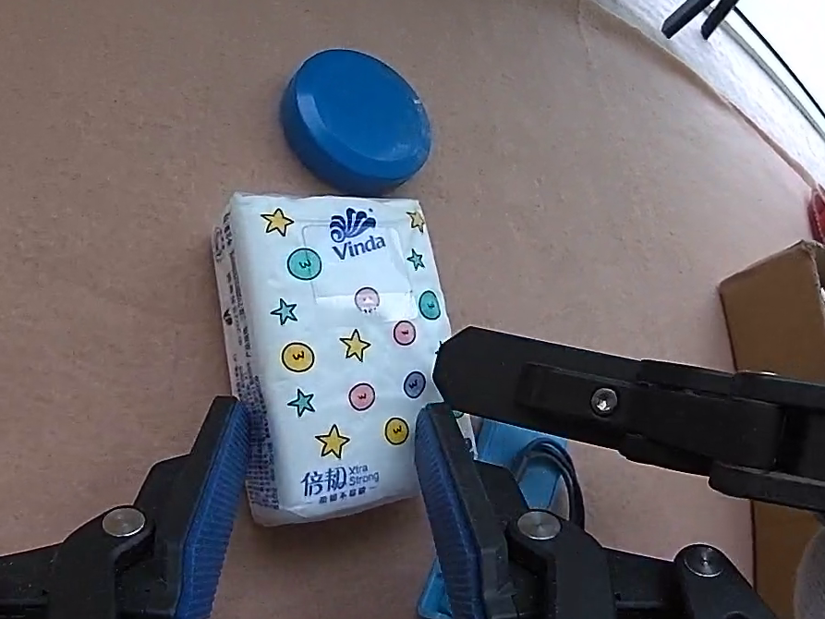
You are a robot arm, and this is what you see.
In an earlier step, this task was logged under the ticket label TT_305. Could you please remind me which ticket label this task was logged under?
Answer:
The task was logged under the ticket label TT_305.
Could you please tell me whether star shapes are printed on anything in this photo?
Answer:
Yes, there are star shapes printed on something in the photo.
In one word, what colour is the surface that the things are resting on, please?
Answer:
Brown
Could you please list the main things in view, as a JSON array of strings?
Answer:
["white Vinda tissue pack", "blue round object", "light blue object with a dark cord", "brown cardboard box", "black gripper with blue pads"]
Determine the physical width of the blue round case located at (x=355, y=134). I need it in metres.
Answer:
approx. 0.049 metres
